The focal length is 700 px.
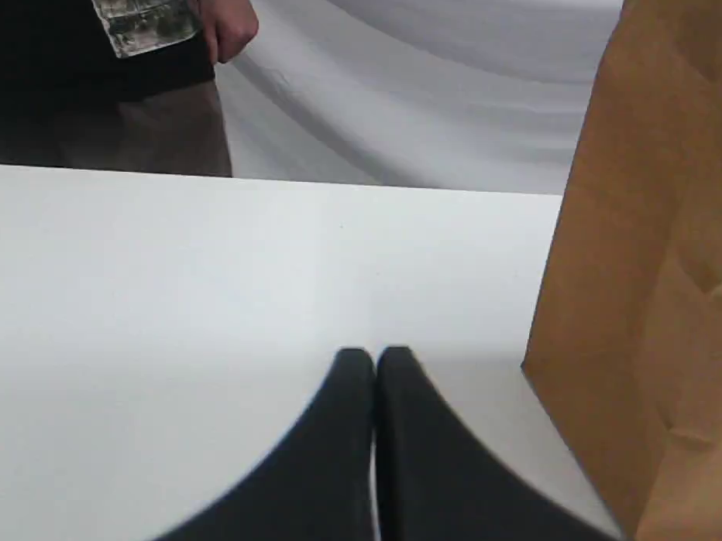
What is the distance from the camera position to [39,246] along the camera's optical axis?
1.785 ft

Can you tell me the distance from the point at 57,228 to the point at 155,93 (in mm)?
419

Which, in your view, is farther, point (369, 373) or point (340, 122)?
point (340, 122)

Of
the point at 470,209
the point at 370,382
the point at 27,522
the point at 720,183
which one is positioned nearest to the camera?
the point at 370,382

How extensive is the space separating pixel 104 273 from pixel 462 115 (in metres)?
0.91

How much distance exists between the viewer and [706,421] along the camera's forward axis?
29.4cm

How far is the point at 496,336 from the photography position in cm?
48.0

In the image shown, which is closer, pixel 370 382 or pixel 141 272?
pixel 370 382

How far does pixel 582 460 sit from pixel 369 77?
1.00 m

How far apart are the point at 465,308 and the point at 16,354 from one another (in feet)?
0.97

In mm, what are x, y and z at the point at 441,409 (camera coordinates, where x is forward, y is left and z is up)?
(96, -11, -19)

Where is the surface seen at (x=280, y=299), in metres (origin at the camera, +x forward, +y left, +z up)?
(0.503, 0.057, -0.020)

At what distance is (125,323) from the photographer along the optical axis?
1.532 ft

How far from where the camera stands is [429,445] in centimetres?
8.5

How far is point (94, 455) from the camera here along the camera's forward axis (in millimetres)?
367

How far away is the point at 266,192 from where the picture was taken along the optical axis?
65.9 centimetres

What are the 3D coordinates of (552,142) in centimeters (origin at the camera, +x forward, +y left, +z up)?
(131.8, -36.6, 24.5)

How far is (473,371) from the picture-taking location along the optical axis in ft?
1.46

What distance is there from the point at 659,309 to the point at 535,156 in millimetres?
1080

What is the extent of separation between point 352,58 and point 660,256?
1.03 metres

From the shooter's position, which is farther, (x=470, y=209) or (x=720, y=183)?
(x=470, y=209)

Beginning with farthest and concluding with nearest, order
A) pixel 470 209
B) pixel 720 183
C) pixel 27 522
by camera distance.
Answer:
1. pixel 470 209
2. pixel 27 522
3. pixel 720 183

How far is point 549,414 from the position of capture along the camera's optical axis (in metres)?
0.41
